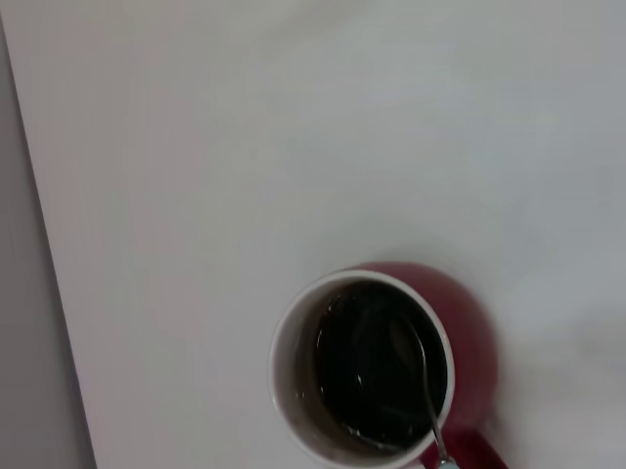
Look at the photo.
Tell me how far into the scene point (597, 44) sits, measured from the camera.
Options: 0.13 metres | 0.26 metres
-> 0.26 metres
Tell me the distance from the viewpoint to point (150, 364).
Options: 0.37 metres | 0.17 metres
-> 0.37 metres
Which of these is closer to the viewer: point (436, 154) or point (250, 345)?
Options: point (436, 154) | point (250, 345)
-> point (436, 154)
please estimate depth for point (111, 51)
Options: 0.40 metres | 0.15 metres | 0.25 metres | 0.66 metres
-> 0.40 metres
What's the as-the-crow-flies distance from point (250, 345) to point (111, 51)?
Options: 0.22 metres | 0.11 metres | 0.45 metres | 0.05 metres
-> 0.22 metres
